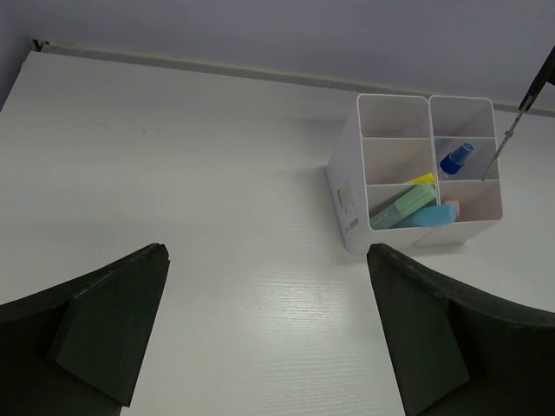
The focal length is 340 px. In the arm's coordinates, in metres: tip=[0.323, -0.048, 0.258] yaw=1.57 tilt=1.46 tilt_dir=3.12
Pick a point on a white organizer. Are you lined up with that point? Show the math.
White organizer: pixel (390, 152)
Where the gripper would land, going straight down: (231, 353)
Gap right in the picture ≈ 0.171 m
Gap up in the picture ≈ 0.218 m
Picture right, in the arm's axes = (cos(yaw), sin(yaw)) = (cos(1.57), sin(1.57)) = (0.001, 1.000)
Picture up, in the arm's axes = (-sin(yaw), cos(yaw)) = (-1.000, 0.001)
Move = gap right * picture right + gap up * picture up = 0.171 * (0.001, 1.000) + 0.218 * (-1.000, 0.001) = (-0.218, 0.171) m
New position = tip + move = (0.323, -0.048) + (-0.218, 0.171) = (0.105, 0.123) m
Length of the move = sqrt((-0.218)^2 + 0.171^2) = 0.277 m
Lined up (within 0.02 m)? 0.277 >= 0.02, so no
